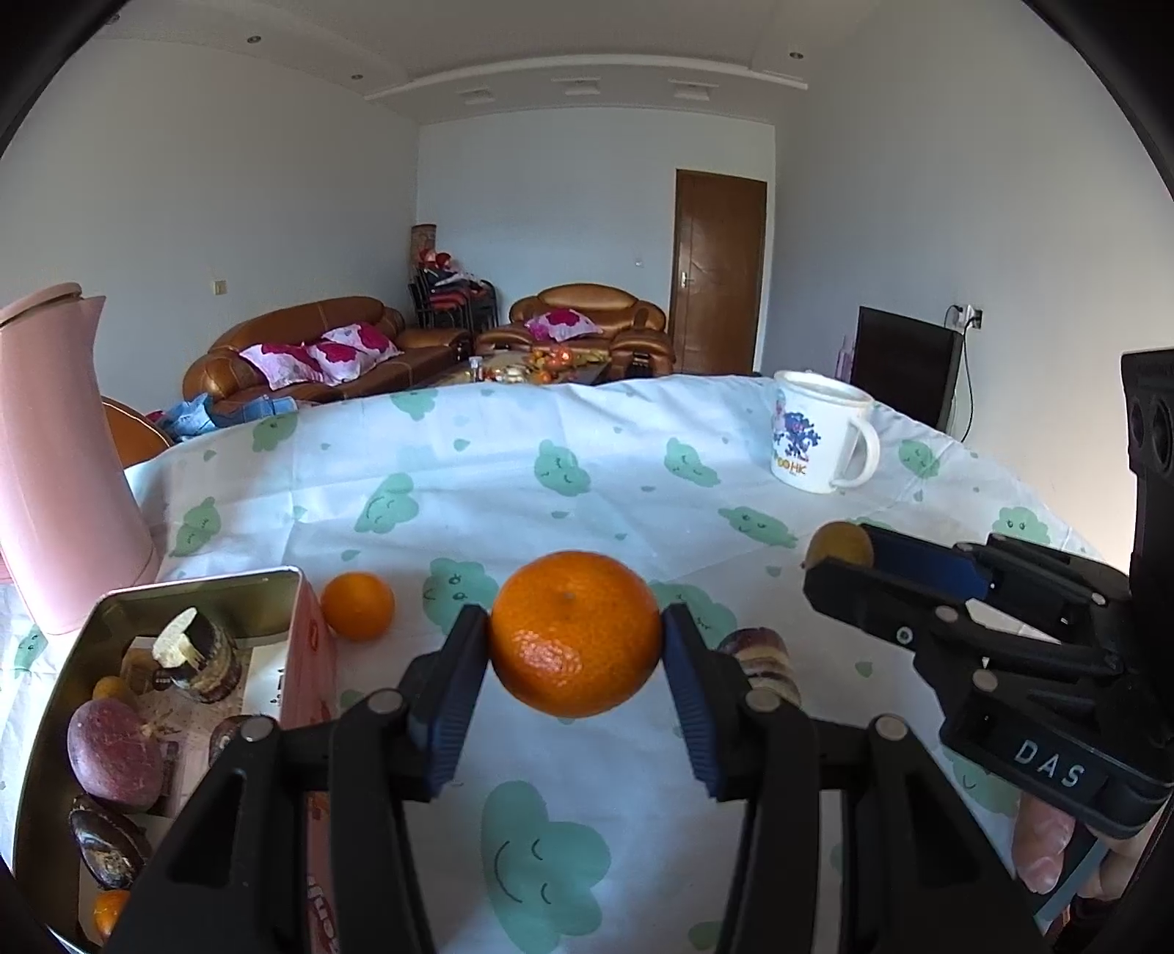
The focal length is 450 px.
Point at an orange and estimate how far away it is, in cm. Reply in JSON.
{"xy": [572, 621], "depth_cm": 10.4}
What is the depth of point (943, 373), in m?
1.049
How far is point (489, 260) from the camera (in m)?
3.931
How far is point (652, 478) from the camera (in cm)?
38.9
